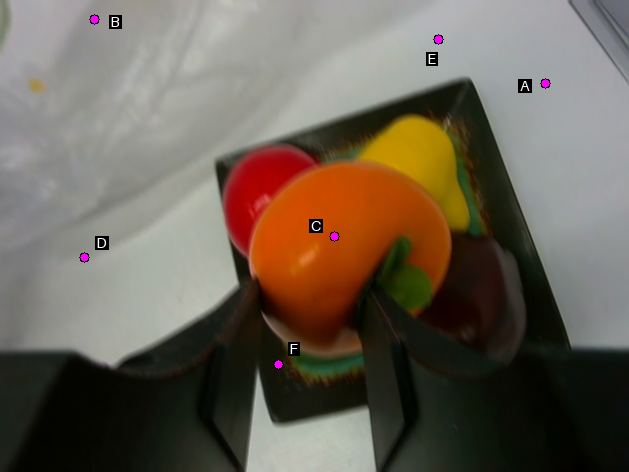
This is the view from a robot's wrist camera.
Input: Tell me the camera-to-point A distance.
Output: 29.3 centimetres
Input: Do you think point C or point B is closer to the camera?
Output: point C
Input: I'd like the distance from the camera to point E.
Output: 31.2 centimetres
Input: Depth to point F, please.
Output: 27.8 centimetres
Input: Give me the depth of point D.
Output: 33.7 centimetres
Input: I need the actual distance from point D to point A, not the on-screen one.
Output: 40.5 centimetres
